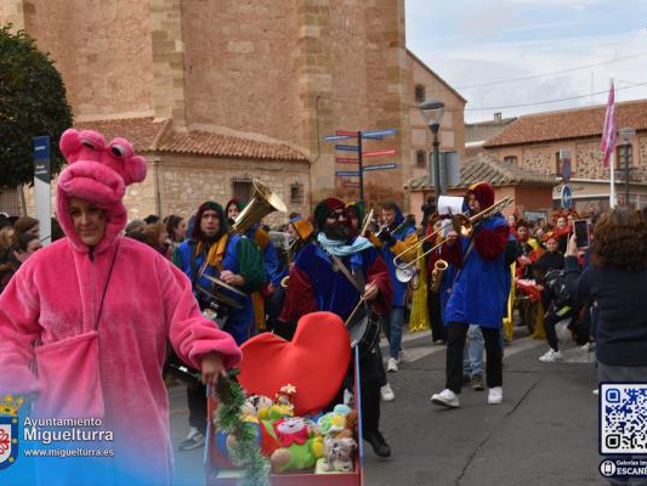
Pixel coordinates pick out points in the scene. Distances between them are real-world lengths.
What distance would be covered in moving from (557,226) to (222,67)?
18.7m

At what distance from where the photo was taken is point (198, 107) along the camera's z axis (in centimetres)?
2753

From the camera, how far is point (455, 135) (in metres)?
39.7

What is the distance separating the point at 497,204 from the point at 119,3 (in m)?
23.1

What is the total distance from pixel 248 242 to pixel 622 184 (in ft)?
137

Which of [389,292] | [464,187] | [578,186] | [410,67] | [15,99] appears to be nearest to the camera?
[389,292]

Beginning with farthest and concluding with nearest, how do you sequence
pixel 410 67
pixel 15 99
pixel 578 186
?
pixel 578 186 > pixel 410 67 > pixel 15 99

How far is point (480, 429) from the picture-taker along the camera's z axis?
6.49 m

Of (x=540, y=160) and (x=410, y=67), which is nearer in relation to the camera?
(x=410, y=67)

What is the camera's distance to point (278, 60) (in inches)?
1168

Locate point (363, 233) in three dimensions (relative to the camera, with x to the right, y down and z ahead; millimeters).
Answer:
(356, -81, 7285)

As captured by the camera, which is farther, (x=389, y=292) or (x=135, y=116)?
(x=135, y=116)

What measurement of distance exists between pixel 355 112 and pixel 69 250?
29031mm

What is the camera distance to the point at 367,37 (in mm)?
32626

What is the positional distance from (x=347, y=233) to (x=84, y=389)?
3126 mm

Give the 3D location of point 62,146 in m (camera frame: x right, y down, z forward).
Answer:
(-1.02, -0.38, 3.19)

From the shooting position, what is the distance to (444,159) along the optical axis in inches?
571

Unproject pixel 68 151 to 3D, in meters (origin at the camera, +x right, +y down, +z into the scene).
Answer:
(-0.99, -0.36, 3.18)

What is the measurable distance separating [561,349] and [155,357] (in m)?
7.90

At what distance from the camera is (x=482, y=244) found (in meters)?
7.12

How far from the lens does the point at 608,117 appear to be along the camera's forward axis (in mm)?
22599

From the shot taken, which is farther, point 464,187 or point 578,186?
point 578,186

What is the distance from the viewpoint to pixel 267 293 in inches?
344
